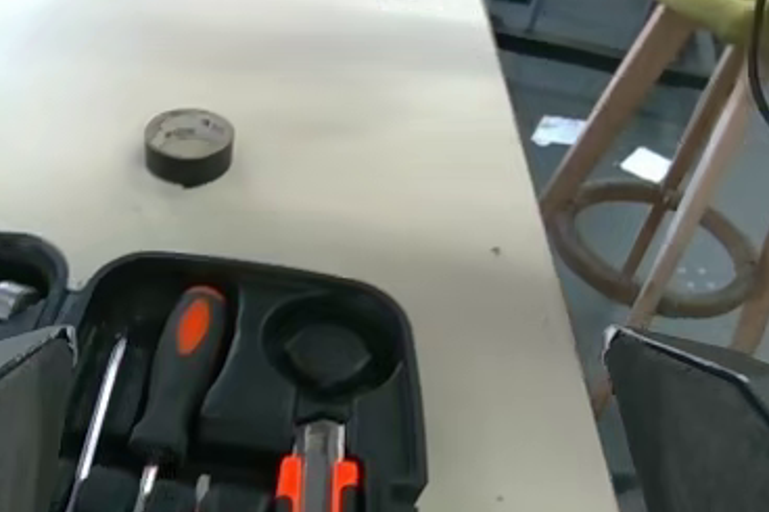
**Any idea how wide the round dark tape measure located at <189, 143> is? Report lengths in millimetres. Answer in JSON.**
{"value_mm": 47}

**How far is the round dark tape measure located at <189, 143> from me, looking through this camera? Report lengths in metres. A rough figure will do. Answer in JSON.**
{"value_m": 0.45}

